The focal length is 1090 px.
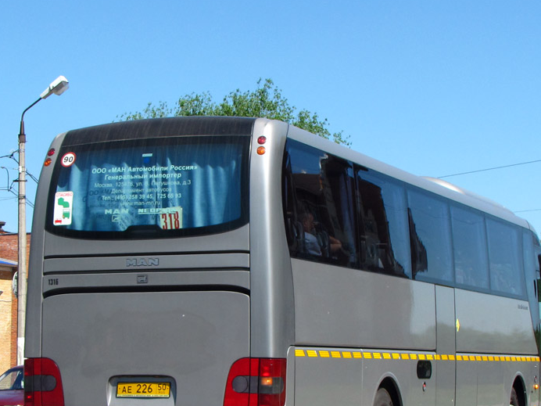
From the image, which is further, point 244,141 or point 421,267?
point 421,267

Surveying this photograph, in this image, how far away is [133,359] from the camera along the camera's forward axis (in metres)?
10.4

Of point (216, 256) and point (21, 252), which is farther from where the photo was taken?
point (21, 252)

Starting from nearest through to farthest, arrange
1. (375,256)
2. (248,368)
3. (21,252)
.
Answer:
(248,368) < (375,256) < (21,252)

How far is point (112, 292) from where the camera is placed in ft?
34.8

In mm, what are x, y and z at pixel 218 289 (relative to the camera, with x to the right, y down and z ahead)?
(-487, 813, 10214)

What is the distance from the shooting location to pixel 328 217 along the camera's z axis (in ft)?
36.8

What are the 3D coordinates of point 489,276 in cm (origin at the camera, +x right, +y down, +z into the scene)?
(327, 110, 1633)

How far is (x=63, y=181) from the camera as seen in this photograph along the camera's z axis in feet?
36.3

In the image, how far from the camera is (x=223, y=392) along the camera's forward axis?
1004 centimetres

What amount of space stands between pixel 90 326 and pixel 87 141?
1.89 m

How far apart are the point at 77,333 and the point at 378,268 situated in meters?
3.55

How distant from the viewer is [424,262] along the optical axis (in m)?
13.8

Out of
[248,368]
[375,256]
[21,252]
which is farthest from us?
[21,252]

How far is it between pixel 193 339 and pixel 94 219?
1618 millimetres

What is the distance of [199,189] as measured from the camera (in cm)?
1045

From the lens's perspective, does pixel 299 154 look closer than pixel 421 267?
Yes

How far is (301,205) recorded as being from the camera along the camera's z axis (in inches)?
423

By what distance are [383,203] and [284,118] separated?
1951 inches

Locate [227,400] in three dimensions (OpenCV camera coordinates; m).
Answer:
(-0.39, 1.82, 10.02)

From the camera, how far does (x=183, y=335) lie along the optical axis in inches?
405

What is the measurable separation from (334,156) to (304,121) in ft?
170

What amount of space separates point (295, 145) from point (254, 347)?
2149 mm
